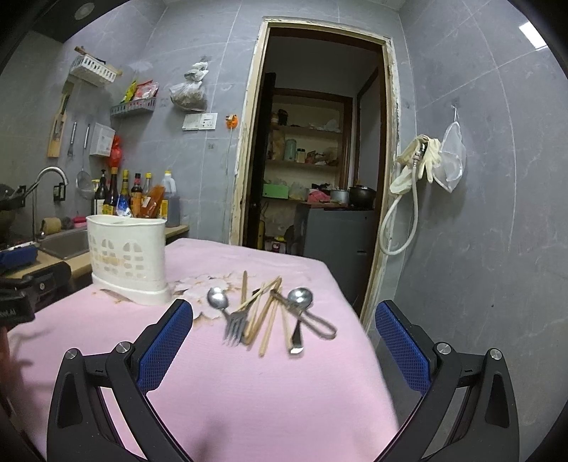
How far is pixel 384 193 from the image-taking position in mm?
976

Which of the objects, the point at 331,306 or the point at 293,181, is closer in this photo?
the point at 331,306

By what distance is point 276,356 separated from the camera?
0.227 meters

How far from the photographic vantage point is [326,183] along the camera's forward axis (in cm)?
217.8

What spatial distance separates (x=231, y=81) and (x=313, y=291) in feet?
3.326

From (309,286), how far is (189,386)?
31.5cm

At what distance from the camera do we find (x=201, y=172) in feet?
3.062

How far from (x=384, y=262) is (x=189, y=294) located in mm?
928

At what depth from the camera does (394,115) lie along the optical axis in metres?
0.867

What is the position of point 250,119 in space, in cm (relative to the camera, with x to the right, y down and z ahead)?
(-14.7, -54.5, 90.3)

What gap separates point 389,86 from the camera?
2.810 feet

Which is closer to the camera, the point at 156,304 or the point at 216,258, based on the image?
the point at 156,304

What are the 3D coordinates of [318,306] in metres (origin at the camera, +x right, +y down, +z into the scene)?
(0.061, 0.115, 0.352)

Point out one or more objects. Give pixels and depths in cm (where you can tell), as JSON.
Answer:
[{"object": "caddy", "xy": [128, 259], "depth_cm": 27.2}, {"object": "steel wire-handled utensil", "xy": [312, 320]}]

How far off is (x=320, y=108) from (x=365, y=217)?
4.863ft

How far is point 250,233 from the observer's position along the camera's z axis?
1729 mm

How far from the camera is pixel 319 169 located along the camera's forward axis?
7.267 ft

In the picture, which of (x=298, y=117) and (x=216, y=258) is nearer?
(x=216, y=258)
